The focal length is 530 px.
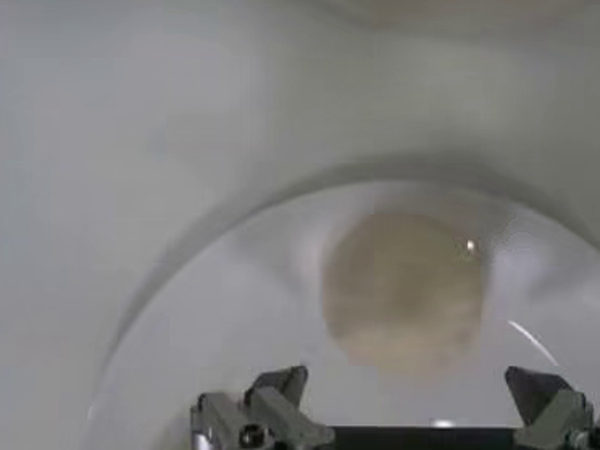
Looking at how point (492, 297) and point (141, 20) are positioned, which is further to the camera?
point (141, 20)

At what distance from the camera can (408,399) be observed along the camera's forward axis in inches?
10.32

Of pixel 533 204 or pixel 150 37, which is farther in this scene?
pixel 150 37

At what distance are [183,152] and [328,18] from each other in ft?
0.354

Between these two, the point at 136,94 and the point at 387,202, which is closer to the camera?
the point at 387,202

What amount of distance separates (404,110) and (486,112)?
1.76 inches

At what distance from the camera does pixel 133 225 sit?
29.7 cm

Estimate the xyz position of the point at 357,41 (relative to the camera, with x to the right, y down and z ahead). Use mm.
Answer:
(32, -101, 294)

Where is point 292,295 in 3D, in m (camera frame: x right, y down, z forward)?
(-0.003, 0.036, 0.269)

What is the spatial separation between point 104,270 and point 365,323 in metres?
0.140

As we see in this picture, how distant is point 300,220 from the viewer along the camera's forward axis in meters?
0.264

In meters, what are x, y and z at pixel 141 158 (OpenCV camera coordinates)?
(-0.083, -0.035, 0.301)

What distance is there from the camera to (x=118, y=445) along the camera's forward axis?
0.264m

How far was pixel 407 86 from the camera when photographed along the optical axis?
28.6cm

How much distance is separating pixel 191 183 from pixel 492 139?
16.4 centimetres

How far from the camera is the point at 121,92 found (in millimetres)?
308

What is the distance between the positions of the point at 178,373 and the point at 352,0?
218mm

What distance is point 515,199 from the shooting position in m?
0.269

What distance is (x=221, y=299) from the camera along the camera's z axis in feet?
0.881

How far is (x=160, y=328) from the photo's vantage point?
26.7 cm

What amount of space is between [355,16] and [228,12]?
0.070 metres
